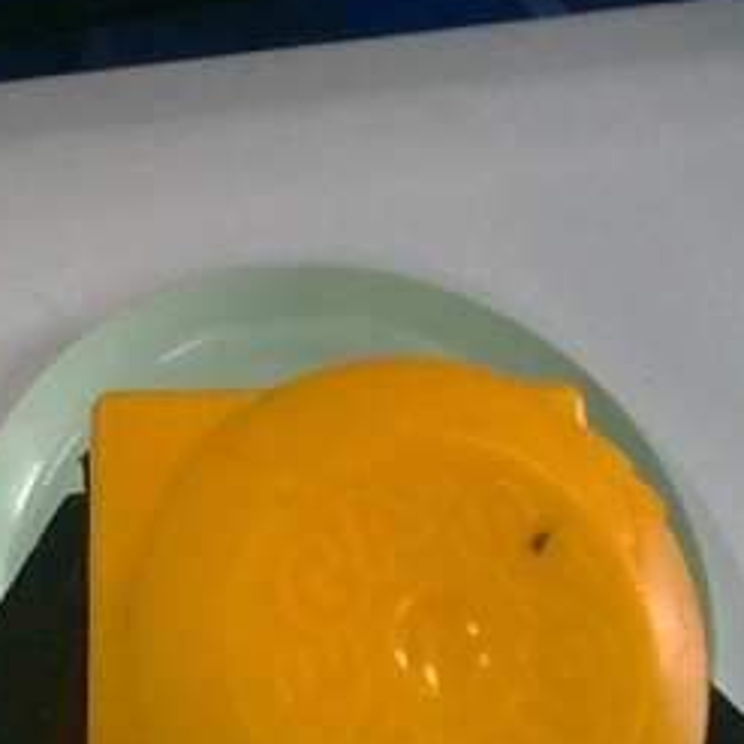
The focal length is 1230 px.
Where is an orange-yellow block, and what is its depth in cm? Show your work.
Position in the image: (399, 688)
Edge pixels: (91, 664), (706, 664)
Size in pixels = 706 − 91 = 615 px
Physical size ≈ 3.3 cm
Depth = focal length × physical size / size in pixels = 1230 × 3.3 / 615 = 6.6 cm
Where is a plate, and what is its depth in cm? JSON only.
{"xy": [278, 320], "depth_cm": 35.8}
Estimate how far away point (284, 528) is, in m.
0.065
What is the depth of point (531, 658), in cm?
6.2
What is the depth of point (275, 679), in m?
0.060
